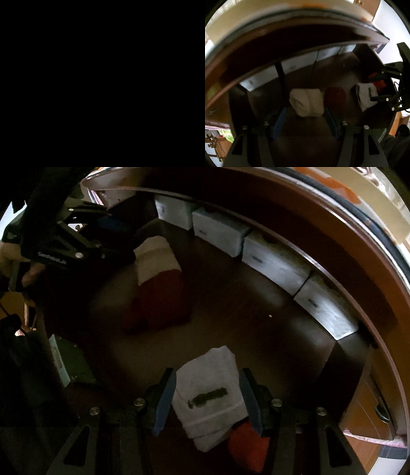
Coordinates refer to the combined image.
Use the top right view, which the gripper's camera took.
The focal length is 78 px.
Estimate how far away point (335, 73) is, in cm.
21.0
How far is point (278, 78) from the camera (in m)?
0.189
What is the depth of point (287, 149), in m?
0.127
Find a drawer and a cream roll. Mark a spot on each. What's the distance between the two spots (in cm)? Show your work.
Drawer: at (333, 72), depth ≈ 21.2 cm
Cream roll: at (307, 102), depth ≈ 13.7 cm
Difference across the image ≈ 10.4 cm
Depth difference = 21.2 - 13.7 = 7.5 cm
Distance = sqrt(difference across the image^2 + depth difference^2) = sqrt(10.4^2 + 7.5^2) = 12.8 cm
